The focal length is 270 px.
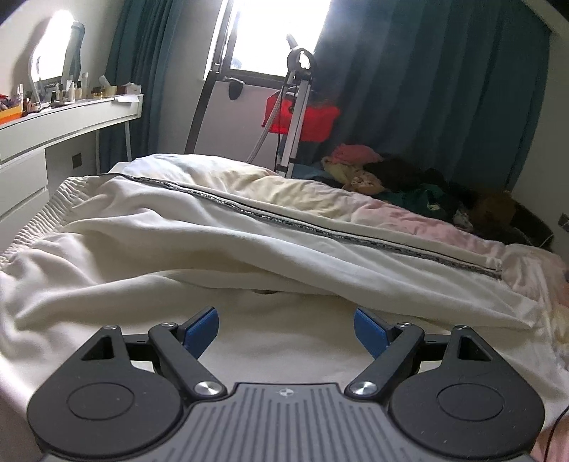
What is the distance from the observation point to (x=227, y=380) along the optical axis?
0.706 feet

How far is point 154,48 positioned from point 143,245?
77.19 inches

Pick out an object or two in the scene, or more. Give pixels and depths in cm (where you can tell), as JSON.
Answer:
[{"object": "white dresser", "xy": [53, 131]}, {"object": "bright window", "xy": [277, 32]}, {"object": "cream white garment", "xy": [221, 241], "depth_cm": 30.0}, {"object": "bed", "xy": [526, 269]}]

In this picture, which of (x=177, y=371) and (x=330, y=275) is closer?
(x=177, y=371)

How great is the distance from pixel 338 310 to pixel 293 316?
0.06 metres

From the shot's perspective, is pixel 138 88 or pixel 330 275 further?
pixel 138 88

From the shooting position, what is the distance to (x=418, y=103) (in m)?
1.41

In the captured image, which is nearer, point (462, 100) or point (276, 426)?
point (276, 426)

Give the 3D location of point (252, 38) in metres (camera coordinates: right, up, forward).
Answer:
(-0.251, 1.491, 1.479)

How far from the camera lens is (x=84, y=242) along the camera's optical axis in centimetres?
26.4

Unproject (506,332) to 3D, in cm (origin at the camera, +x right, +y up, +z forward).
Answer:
(40.9, -16.4, 34.6)

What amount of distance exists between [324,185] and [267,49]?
1526 millimetres

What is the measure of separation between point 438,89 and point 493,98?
19.26 inches

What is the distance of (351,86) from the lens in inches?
56.43

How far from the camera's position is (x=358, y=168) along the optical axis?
1.40m

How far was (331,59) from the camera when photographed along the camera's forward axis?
1.35 m

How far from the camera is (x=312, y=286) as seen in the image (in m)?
0.32

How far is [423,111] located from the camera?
142.1 centimetres
